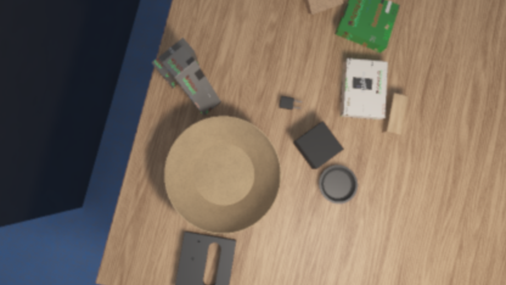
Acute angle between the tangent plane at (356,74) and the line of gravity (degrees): 90
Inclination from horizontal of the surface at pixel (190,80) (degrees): 69
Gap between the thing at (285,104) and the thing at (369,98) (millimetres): 75
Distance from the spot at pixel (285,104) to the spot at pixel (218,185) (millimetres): 200
